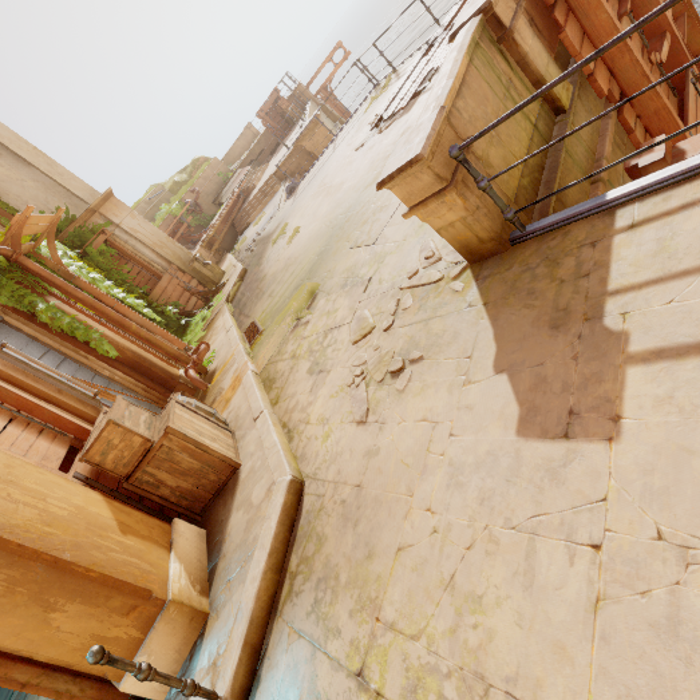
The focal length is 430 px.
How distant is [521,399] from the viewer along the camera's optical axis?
2815 millimetres

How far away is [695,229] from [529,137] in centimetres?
248

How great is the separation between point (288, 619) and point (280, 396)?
111 inches

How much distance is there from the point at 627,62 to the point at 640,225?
395cm

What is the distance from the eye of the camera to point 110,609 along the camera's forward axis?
342 centimetres

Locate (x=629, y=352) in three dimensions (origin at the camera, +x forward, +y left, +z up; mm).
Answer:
(2458, -1522, -7)

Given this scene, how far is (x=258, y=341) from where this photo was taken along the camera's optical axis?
779 cm

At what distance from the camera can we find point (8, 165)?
11.6m

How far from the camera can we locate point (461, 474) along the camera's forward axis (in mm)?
2840

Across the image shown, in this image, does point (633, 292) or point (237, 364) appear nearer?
point (633, 292)

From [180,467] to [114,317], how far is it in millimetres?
4464

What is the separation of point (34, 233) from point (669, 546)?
36.4ft

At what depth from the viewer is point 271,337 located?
7380mm

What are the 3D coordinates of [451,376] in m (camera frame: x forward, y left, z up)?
(3.41, -0.78, -0.20)

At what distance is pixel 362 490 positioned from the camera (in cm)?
346

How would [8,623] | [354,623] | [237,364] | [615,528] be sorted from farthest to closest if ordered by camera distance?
[237,364]
[8,623]
[354,623]
[615,528]

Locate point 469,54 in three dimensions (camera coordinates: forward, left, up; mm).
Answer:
(4058, -1121, 2825)

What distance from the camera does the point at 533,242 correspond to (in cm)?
357

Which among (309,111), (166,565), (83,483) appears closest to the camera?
(166,565)

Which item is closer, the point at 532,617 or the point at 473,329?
the point at 532,617

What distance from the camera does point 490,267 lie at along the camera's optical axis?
382 centimetres

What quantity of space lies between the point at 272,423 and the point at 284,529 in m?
1.47

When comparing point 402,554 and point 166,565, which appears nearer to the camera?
point 402,554
